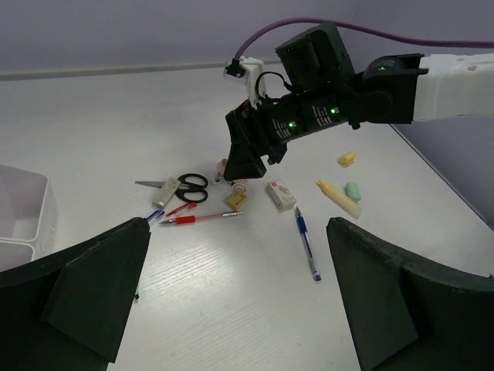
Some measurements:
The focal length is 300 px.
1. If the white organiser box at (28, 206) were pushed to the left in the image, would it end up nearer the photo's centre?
No
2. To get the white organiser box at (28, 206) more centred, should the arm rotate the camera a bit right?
No
